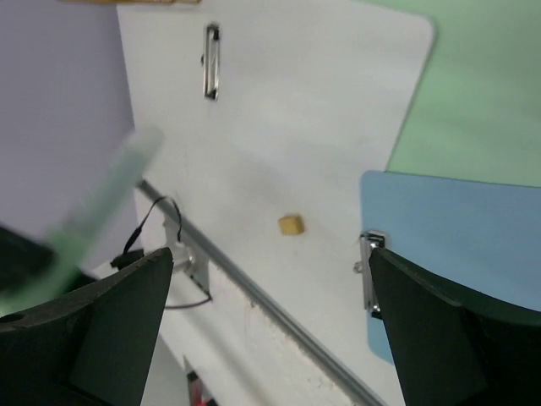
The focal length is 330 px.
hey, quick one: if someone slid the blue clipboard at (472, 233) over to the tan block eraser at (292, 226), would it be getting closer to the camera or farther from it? farther
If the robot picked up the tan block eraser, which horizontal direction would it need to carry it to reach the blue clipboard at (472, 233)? right
